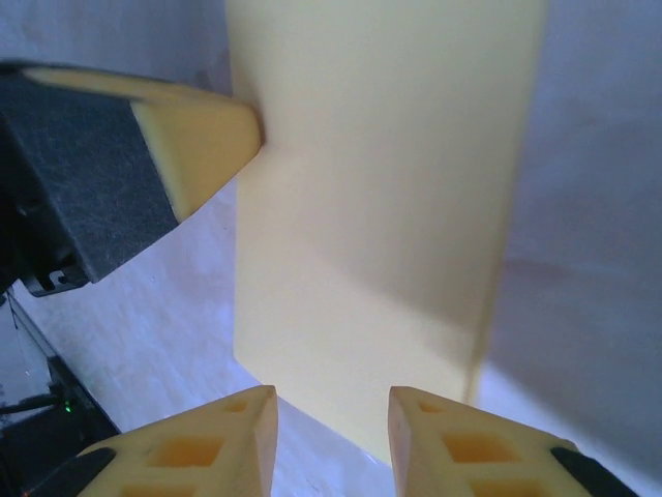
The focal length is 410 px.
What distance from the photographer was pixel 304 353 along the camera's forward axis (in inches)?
5.91

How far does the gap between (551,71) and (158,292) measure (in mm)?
210

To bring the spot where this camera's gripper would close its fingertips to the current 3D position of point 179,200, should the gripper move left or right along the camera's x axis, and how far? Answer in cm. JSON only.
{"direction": "left", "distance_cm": 4.4}

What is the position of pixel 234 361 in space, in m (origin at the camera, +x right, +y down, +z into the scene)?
(-0.045, 0.050, 0.187)

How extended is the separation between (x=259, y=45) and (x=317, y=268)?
74mm

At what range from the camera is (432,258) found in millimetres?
105

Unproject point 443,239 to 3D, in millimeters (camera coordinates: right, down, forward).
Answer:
(28, -3, 102)

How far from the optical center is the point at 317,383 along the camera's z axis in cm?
14.9

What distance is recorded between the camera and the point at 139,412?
302mm

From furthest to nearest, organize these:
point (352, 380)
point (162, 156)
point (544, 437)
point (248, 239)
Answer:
point (248, 239), point (352, 380), point (162, 156), point (544, 437)

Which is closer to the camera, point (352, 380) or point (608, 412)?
point (608, 412)

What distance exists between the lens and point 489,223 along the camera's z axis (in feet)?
0.304

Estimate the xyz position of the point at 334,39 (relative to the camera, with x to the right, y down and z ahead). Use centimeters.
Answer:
(0.1, -5.8, 11.0)

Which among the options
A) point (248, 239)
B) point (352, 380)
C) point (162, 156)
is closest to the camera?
point (162, 156)

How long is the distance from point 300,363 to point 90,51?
199 mm

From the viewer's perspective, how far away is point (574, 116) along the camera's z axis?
0.253ft

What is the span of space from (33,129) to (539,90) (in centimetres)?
11.7

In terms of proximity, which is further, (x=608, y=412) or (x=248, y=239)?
(x=248, y=239)

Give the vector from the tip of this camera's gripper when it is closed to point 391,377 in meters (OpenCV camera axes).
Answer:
(0.018, 0.003, 0.031)

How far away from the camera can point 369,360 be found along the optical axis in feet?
0.421

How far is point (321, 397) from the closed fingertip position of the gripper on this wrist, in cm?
5.9

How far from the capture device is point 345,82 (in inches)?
4.34

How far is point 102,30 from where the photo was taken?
200 millimetres

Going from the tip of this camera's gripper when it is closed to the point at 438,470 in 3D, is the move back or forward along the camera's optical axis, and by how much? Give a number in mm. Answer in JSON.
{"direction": "back", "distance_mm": 35}

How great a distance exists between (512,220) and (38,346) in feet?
2.020

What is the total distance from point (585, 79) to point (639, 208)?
26 mm

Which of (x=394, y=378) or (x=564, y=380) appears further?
(x=394, y=378)
